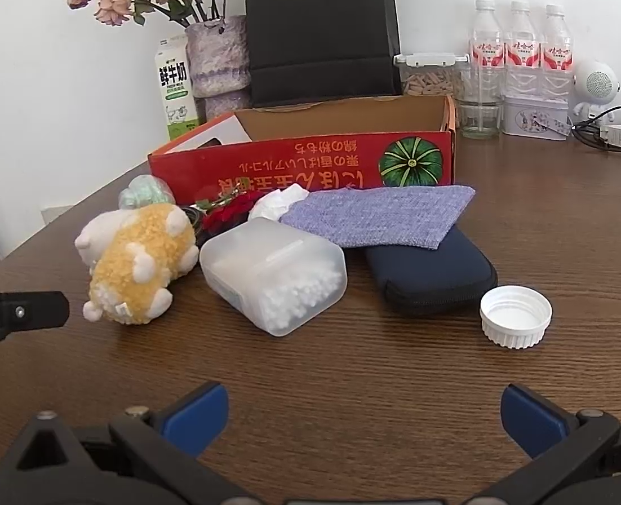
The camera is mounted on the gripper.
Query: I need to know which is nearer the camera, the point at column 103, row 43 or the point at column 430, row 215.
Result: The point at column 430, row 215
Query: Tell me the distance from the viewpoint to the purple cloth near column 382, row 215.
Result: 30.1 centimeters
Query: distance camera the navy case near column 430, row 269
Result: 23.9 centimeters
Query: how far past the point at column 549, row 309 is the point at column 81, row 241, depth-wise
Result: 11.6 centimeters
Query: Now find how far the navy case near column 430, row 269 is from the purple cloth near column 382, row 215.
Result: 7.5 centimeters
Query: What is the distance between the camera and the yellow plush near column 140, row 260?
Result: 26.8 centimeters
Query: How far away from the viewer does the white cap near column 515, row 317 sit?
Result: 21.2 centimeters
